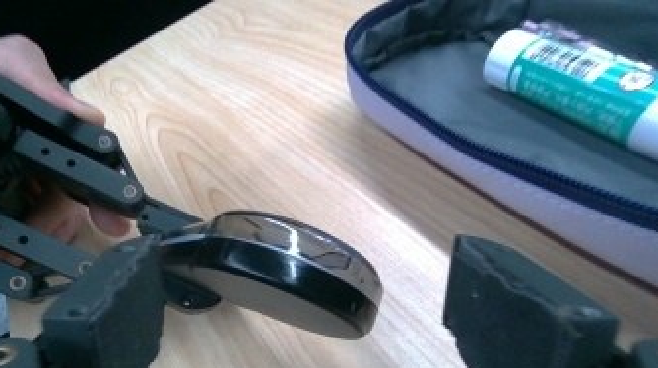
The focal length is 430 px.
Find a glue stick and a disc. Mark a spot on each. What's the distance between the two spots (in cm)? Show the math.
Glue stick: pixel (601, 83), depth ≈ 16.0 cm
Disc: pixel (286, 270), depth ≈ 9.2 cm
Offset across the image ≈ 13.7 cm
Depth offset = 16.0 - 9.2 = 6.8 cm
Straight-line distance = √(offset across the image² + depth offset²) = √(13.7² + 6.8²) = 15.3 cm
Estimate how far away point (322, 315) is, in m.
0.098
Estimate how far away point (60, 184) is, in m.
0.175
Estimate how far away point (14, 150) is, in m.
0.158
